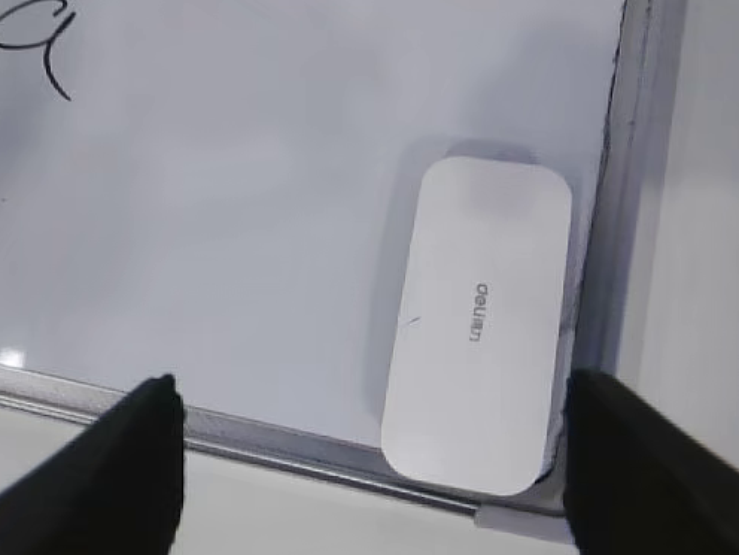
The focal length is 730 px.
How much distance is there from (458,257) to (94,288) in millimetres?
165

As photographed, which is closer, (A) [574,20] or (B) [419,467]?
(B) [419,467]

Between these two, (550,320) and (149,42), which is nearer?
(550,320)

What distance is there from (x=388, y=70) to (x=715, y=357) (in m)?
0.191

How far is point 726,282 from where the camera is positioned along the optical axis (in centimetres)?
30.8

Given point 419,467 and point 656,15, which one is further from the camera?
point 656,15

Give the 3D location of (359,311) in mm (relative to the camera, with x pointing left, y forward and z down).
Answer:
(4, 319, 15)

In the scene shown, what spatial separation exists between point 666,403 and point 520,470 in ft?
0.239

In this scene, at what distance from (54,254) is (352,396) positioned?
0.153m

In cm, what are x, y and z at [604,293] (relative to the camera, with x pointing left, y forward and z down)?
(-9.8, 30.4, 0.6)

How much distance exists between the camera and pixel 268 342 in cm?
32.0

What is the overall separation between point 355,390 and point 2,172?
0.200 metres

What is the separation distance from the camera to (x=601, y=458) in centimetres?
10.2

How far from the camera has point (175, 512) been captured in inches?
4.63

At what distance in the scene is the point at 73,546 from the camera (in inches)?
3.27

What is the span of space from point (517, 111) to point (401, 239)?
0.079 meters

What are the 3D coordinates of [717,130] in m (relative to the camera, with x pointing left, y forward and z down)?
(-0.154, 0.323, -0.065)

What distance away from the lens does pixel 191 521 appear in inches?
12.24

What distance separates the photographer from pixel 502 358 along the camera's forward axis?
0.950 ft

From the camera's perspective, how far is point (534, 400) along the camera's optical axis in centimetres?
28.2

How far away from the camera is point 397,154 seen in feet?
1.092
